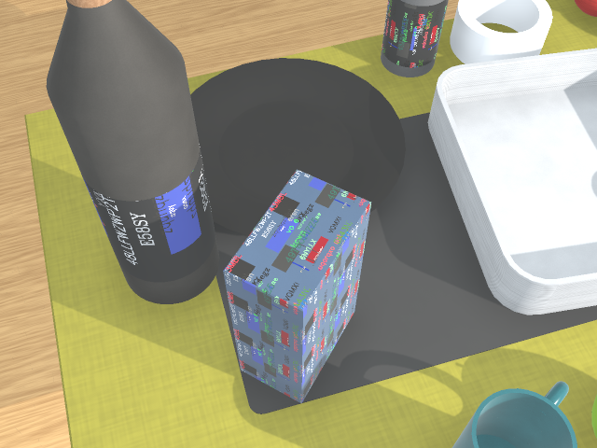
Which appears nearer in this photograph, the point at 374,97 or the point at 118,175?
the point at 118,175

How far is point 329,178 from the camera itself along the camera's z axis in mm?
675

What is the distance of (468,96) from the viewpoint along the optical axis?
0.73m

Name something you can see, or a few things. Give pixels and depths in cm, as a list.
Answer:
- plate [292, 133]: 70.9 cm

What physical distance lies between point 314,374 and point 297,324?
5.06 inches

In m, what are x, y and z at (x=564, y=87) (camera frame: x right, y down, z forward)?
(0.293, -0.150, 0.745)

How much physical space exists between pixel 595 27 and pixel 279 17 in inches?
60.55

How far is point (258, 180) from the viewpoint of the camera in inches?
26.53

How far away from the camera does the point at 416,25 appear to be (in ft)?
2.31

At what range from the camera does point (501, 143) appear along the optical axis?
703 mm

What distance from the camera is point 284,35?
7.137 feet

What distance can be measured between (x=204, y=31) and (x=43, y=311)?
3.453 ft

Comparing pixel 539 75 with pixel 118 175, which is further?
pixel 539 75

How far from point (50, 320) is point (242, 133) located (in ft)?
3.57

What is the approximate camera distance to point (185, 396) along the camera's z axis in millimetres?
554

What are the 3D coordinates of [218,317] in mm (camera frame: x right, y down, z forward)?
(-70, 82, 594)

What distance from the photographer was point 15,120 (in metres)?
1.96

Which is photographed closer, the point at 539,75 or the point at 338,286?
the point at 338,286
